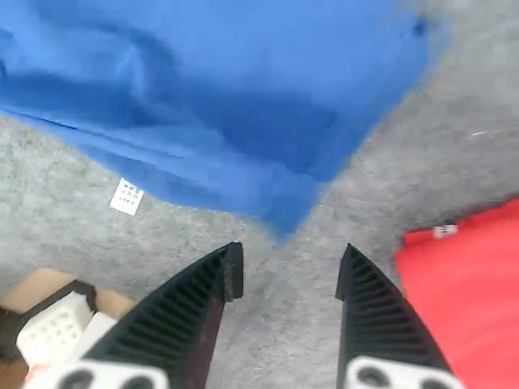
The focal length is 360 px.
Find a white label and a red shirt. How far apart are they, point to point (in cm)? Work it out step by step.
White label: at (125, 195), depth ≈ 21.5 cm
Red shirt: at (462, 284), depth ≈ 20.3 cm
Gap across the image ≈ 19.8 cm
Depth gap = 21.5 - 20.3 = 1.2 cm
Straight-line distance = √(gap across the image² + depth gap²) = √(19.8² + 1.2²) = 19.8 cm
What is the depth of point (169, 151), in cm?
20.0
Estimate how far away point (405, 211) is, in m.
0.21
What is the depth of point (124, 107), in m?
0.19
